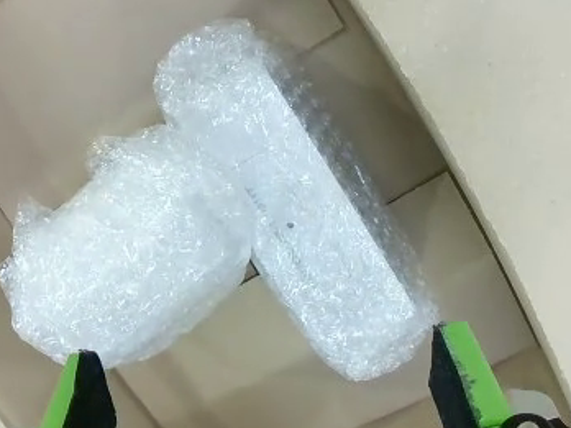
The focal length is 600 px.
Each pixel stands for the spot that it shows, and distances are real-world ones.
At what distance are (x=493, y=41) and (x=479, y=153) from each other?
0.039 meters

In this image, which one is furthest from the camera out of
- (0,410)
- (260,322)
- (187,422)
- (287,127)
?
(187,422)

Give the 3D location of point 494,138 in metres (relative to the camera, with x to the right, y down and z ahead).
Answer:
(0.073, -0.025, 0.197)

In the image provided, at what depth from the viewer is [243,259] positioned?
0.216 m

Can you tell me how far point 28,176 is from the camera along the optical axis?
1.115ft

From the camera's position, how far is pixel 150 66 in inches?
12.17

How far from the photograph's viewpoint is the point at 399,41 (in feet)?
0.628

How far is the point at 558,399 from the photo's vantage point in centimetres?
28.0

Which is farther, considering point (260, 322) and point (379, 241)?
point (260, 322)

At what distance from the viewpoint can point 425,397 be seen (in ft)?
1.156

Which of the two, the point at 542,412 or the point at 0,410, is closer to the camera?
the point at 542,412

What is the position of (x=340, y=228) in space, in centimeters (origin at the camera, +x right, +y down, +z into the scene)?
(2.3, 0.6, 24.5)

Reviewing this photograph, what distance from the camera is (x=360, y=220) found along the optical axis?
245 mm

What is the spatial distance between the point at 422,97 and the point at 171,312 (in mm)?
112

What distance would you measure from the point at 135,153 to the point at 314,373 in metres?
0.218

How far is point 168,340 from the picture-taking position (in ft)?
0.695

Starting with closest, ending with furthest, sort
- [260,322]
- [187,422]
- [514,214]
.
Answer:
[514,214], [260,322], [187,422]

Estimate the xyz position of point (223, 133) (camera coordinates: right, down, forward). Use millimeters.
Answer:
(-24, -32, 236)

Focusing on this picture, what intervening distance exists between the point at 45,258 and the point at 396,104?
19.2cm

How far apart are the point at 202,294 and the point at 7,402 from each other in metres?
0.162

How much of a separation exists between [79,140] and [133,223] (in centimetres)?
16.8

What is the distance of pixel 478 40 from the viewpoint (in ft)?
0.613

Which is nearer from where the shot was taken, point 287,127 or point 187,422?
point 287,127
